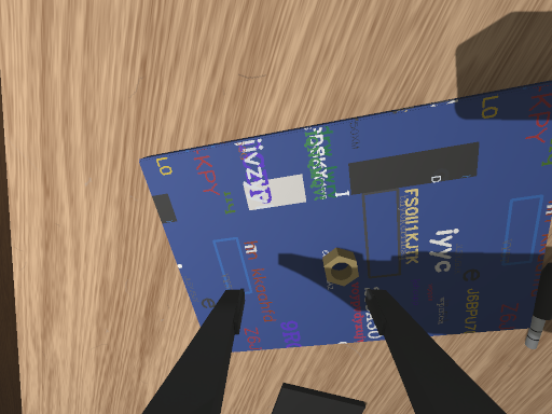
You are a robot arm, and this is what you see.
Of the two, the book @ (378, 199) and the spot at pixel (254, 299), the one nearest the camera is the book @ (378, 199).
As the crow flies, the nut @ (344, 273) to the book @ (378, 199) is 0.051m.
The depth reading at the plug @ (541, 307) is 0.175m.
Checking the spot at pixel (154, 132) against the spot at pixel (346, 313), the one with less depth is the spot at pixel (154, 132).
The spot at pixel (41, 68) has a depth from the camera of 0.151m.
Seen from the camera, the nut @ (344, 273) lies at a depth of 0.168m.
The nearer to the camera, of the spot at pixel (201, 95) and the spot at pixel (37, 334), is the spot at pixel (201, 95).
